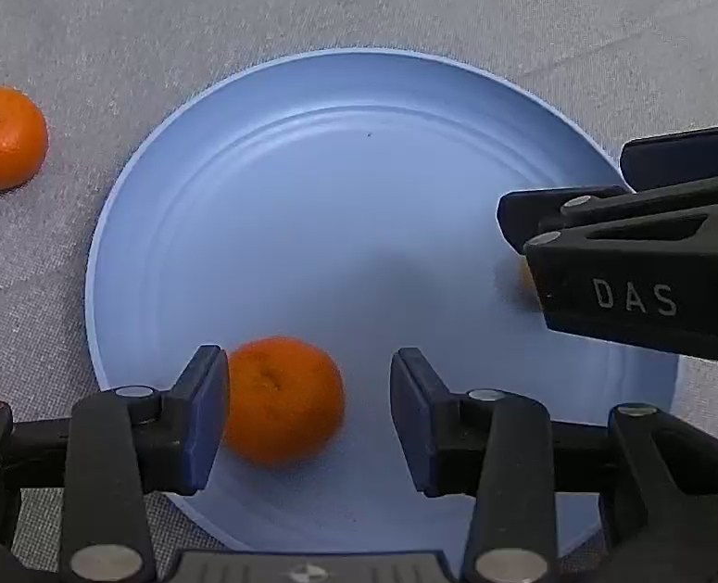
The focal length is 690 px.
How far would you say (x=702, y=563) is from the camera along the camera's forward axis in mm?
62

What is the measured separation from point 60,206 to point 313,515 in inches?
5.81

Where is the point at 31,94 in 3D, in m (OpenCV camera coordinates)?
(-0.141, -0.082, 0.263)

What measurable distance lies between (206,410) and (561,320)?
72mm

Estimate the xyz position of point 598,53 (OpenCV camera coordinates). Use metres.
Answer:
(0.126, -0.120, 0.327)

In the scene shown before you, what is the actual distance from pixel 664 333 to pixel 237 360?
123 mm

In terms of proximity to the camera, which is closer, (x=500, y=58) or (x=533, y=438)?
(x=533, y=438)

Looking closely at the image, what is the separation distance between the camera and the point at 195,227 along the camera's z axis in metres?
0.241

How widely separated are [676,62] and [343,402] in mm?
271

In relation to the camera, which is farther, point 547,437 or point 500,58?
point 500,58

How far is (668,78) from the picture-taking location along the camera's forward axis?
0.328m

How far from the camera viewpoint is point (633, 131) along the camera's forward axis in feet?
1.003

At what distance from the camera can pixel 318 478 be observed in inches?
8.26

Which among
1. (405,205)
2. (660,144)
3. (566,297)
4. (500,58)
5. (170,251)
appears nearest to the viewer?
(566,297)

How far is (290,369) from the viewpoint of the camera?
7.74 inches

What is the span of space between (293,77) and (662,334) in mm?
188

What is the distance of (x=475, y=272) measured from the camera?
254 mm

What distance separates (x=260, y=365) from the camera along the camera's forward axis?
0.197 m

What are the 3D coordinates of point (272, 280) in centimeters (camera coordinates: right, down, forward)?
(-3.0, -0.4, 24.0)

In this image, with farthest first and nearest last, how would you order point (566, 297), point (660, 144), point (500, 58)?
point (500, 58)
point (660, 144)
point (566, 297)

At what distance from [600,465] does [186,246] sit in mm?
176

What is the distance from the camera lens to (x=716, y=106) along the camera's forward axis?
325 mm

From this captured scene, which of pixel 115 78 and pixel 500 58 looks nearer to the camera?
pixel 115 78
